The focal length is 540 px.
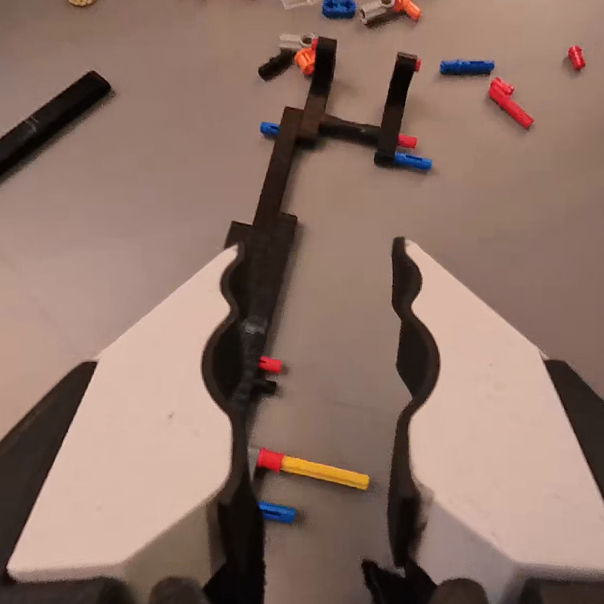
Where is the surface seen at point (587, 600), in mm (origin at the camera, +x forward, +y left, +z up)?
(57, -32, -33)

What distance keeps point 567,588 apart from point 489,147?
0.204 meters

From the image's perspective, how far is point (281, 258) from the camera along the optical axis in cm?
20.4

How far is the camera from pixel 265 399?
19.5 centimetres

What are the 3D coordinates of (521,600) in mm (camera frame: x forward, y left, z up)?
(60, -25, -34)

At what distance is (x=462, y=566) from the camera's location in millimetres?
65

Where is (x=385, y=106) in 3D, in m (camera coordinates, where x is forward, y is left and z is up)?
(0.223, -0.036, 0.082)

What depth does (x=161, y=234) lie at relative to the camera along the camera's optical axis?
213 mm

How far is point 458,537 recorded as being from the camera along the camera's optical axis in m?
0.065

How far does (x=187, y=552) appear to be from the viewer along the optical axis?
0.068 metres

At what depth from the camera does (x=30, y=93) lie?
23.0cm

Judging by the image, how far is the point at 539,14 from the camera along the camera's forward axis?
25.3cm

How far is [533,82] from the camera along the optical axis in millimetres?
241
